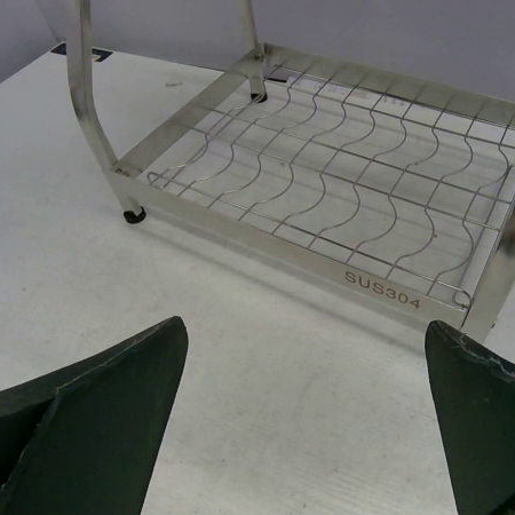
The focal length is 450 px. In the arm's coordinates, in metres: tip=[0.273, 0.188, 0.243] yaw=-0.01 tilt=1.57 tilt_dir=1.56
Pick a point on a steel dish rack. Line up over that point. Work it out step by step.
Steel dish rack: at (403, 188)
Where the gripper would land: (332, 500)
Offset right in the image ~ 0.085 m
Offset up in the image ~ 0.326 m
Image right, in the arm's axes = (cos(yaw), sin(yaw)) = (cos(-0.01), sin(-0.01)) = (1.000, -0.010)
Image up, in the arm's axes = (-sin(yaw), cos(yaw)) = (0.010, 1.000)
Move = offset right * image right + offset up * image up = 0.085 * (1.000, -0.010) + 0.326 * (0.010, 1.000) = (0.088, 0.325) m
Goal = tip + move = (0.273, 0.188) + (0.088, 0.325) = (0.361, 0.513) m
Length of the move = sqrt(0.088**2 + 0.325**2) = 0.337 m
Already lined up (within 0.02 m)? 0.337 >= 0.02, so no
